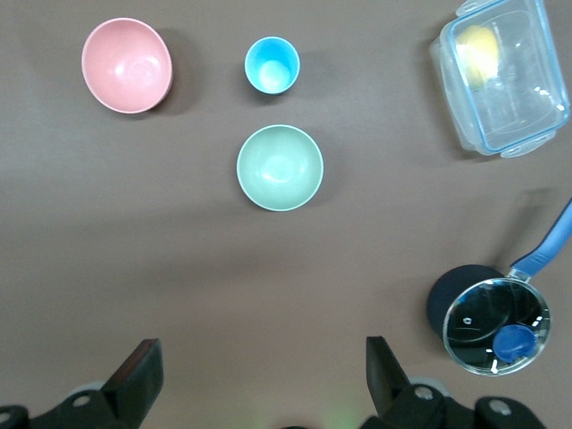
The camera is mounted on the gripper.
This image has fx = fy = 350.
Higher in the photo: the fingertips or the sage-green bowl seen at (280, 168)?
the sage-green bowl seen at (280, 168)
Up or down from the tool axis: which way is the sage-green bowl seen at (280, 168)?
up
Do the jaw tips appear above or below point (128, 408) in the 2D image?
above
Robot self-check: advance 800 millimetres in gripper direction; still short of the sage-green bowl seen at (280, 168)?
no
